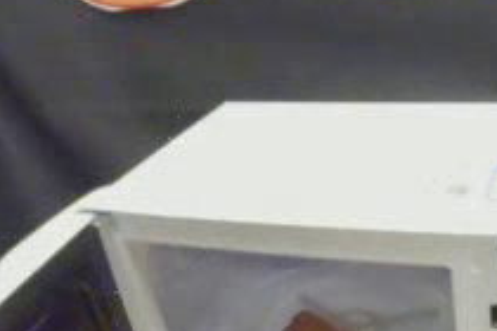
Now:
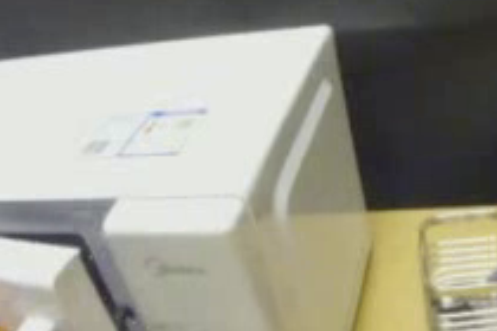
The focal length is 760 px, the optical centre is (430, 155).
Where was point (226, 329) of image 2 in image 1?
out of view
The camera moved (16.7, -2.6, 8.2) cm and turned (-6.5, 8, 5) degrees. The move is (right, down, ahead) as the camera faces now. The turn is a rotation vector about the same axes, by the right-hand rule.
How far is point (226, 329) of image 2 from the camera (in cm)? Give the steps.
Same point in image 1: out of view, so can't triangulate
Depth ≈ 43.4 cm
